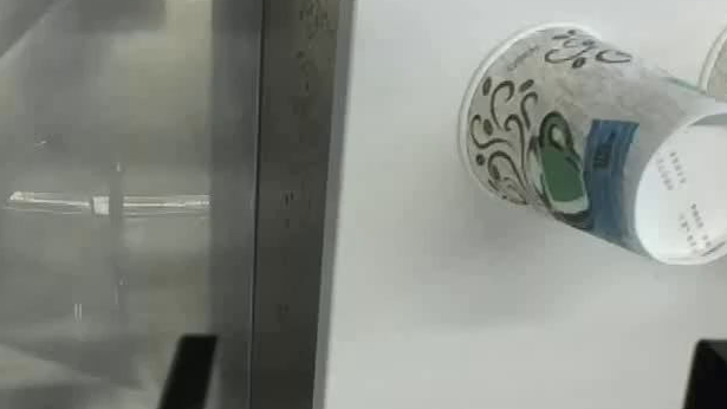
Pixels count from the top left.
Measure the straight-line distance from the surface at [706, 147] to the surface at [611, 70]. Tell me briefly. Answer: Best guess: 0.054m.
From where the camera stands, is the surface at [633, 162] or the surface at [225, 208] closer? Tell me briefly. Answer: The nearer one is the surface at [633, 162].
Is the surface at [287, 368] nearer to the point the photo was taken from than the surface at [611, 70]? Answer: No
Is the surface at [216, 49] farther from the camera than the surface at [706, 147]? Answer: Yes
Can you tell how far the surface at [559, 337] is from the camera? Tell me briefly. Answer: 0.485m from the camera.
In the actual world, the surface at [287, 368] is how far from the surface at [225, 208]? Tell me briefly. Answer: Straight line: 0.127m.
